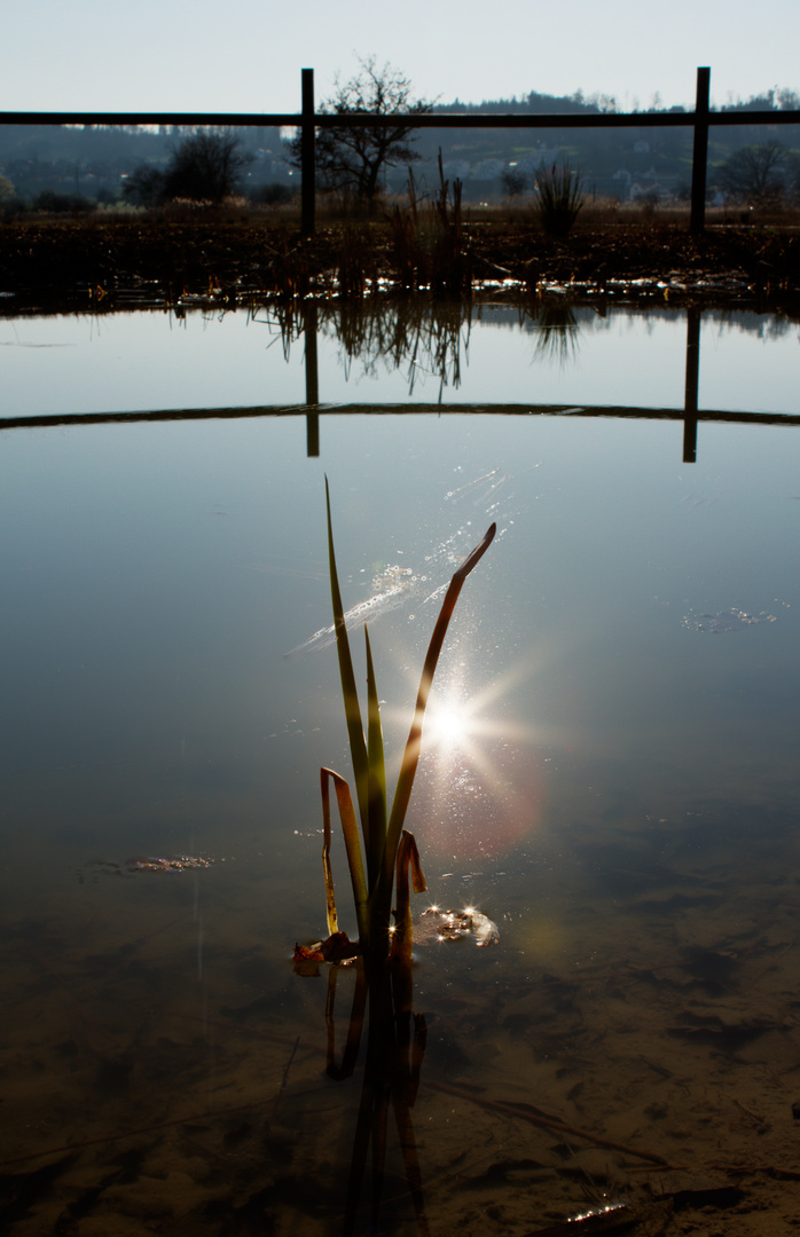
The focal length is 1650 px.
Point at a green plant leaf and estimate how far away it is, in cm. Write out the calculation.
Position in the image: (417, 722)
Edge pixels: (377, 914), (492, 525)
Size in the image = √((492 − 377)² + (914 − 525)²) = 406 px
True size ≈ 42.5 cm
Depth = focal length × true size / size in the image = 1650 × 42.5 / 406 = 172.7 cm
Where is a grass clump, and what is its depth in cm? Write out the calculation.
Position in the image: (371, 784)
Edge pixels: (327, 482), (368, 961)
Size in the image = √((368 − 327)² + (961 − 482)²) = 481 px
True size ≈ 50.5 cm
Depth = focal length × true size / size in the image = 1650 × 50.5 / 481 = 173.2 cm
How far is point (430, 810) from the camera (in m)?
1.98
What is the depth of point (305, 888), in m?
1.83
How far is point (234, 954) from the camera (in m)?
1.73
